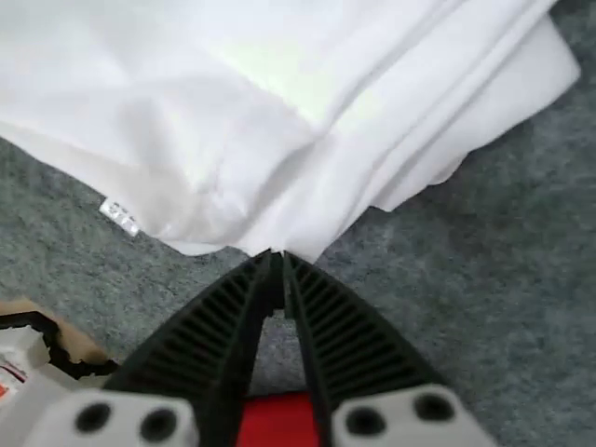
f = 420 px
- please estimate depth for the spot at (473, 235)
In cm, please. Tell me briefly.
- The range from the camera to the spot at (473, 235) is 14.7 cm.
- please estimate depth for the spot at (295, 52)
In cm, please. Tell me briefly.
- The range from the camera to the spot at (295, 52) is 12.1 cm.
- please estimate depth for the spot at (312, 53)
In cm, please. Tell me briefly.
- The range from the camera to the spot at (312, 53) is 12.0 cm.
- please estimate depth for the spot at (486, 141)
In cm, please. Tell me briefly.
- The range from the camera to the spot at (486, 141) is 12.2 cm.
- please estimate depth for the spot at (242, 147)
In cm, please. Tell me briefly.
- The range from the camera to the spot at (242, 147) is 13.8 cm.
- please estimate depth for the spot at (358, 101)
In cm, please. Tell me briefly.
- The range from the camera to the spot at (358, 101) is 12.3 cm.
